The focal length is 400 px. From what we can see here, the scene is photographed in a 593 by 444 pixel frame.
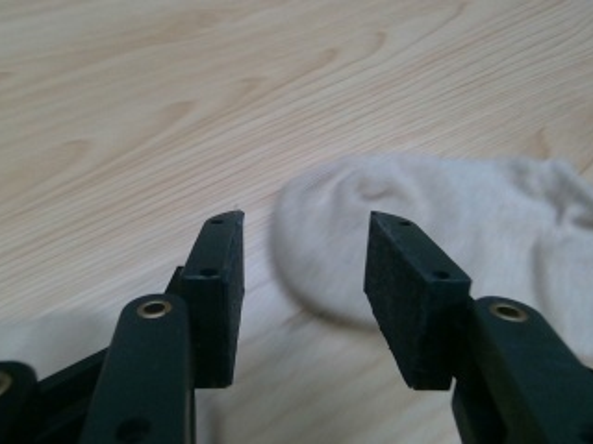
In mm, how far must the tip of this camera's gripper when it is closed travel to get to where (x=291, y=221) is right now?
42

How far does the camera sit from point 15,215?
5.72 inches

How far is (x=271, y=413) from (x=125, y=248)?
3.00 inches

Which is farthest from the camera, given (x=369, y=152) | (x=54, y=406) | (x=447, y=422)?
(x=369, y=152)

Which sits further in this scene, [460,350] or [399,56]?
[399,56]

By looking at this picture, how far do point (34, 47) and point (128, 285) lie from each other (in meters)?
0.152

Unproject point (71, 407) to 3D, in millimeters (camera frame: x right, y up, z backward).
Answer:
(-35, -29, -60)

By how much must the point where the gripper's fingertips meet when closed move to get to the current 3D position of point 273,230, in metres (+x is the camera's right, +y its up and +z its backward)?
(-0.010, 0.004, -0.039)

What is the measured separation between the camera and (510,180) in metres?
0.177

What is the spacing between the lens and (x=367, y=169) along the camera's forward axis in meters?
0.173

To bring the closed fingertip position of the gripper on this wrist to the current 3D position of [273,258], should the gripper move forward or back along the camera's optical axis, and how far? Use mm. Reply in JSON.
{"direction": "forward", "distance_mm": 32}

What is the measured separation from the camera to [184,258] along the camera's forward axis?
0.143 m

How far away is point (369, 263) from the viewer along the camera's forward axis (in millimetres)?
112

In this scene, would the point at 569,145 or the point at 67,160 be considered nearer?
the point at 67,160

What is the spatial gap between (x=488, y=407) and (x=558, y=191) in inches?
5.55

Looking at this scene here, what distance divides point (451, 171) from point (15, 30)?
0.766ft

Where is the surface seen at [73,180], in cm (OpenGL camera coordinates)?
(-9.1, 1.7, -15.7)

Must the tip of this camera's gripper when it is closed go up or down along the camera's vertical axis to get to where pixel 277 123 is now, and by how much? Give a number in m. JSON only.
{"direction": "up", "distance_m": 0.053}

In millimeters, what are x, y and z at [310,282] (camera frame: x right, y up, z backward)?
(5, -21, -142)

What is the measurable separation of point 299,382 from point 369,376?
0.073 ft

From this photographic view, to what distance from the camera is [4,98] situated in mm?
177

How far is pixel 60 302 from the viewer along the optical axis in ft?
0.425

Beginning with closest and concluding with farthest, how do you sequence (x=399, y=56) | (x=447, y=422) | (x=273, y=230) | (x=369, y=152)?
(x=447, y=422), (x=273, y=230), (x=369, y=152), (x=399, y=56)

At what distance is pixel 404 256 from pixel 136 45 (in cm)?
19.1

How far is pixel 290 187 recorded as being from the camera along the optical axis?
0.538 feet

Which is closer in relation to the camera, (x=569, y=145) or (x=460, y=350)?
(x=460, y=350)

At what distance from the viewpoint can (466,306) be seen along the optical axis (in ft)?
0.250
